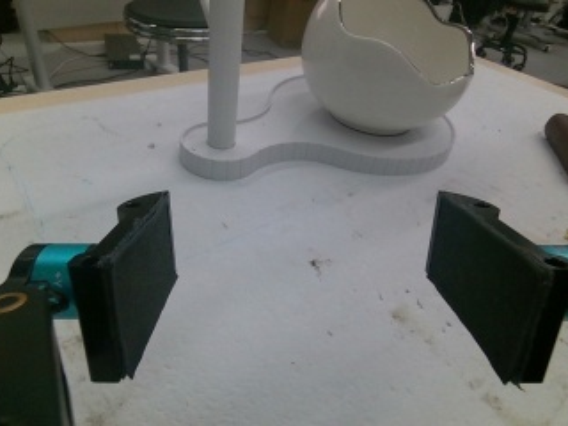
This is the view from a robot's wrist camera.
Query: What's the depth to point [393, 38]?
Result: 34.3 centimeters
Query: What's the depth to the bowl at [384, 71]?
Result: 26.0 centimeters
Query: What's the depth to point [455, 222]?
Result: 10.1 centimeters
